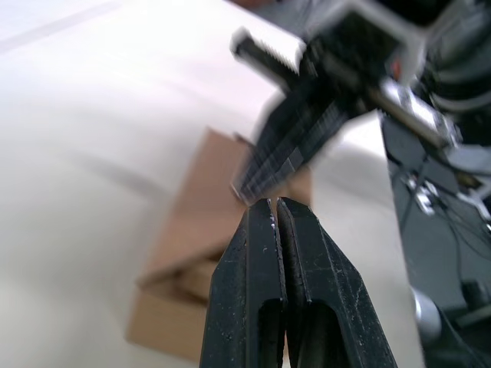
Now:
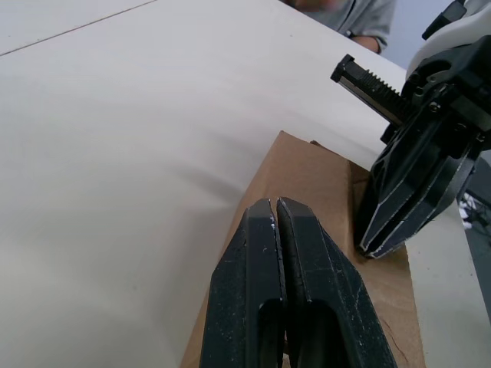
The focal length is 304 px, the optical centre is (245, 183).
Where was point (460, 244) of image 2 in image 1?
[391, 224]
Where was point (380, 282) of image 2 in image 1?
hidden
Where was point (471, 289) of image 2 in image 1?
[397, 263]
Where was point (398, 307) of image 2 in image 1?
hidden
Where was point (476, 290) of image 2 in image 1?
[401, 264]
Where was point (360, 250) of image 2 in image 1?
hidden
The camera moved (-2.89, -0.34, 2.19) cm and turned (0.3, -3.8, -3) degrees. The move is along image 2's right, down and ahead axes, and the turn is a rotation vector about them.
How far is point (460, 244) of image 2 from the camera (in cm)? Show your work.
In image 1: (391, 224)
Lens distortion: small
With the camera's turn undone = (391, 224) rotated by (-0.3, 3.8, 3) degrees = (414, 235)
Shift in x = 414 - 460 = -46 px
Pixels from centre = 414 - 245 = 169 px
Depth = (focal length * move right - pixels from centre * move ahead) / shift = (304 * (-2.89) - 169 * 2.19) / (-46) = (-878.56 - 370.11) / (-46) = -1248.67 / (-46) = 27.1 cm
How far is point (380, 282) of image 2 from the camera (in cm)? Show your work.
In image 1: hidden, so can't triangulate
Depth ~ 10.2 cm
